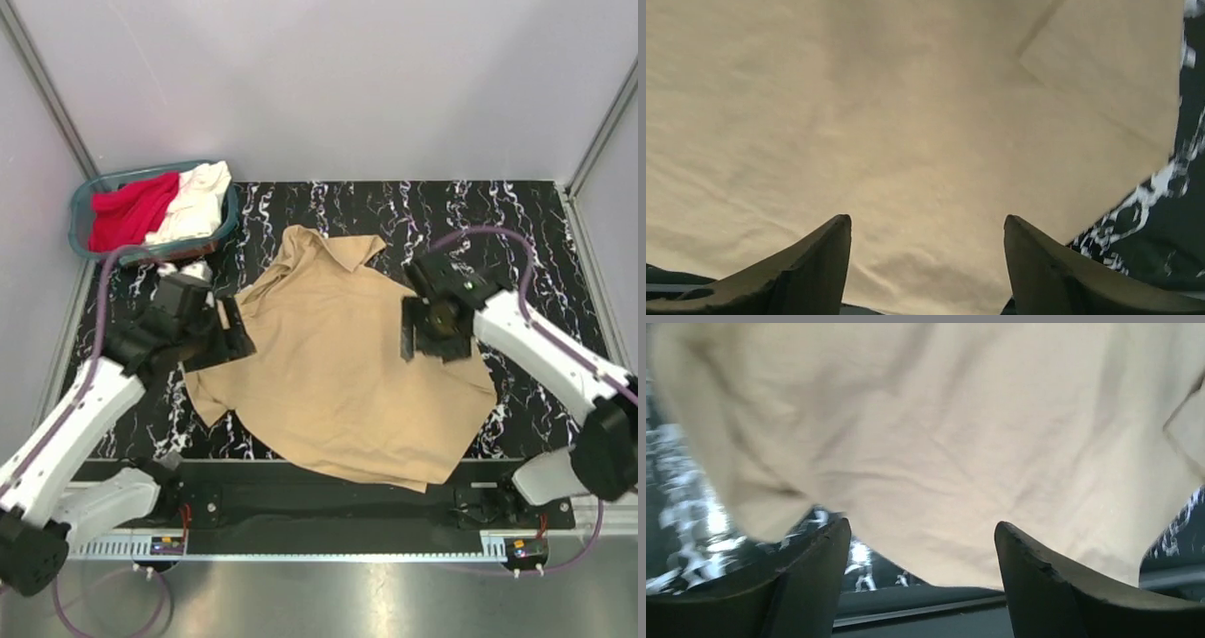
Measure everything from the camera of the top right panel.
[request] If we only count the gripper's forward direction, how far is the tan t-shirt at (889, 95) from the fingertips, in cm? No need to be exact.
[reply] 11 cm forward.
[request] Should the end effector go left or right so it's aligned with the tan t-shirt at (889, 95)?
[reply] I'm going with left.
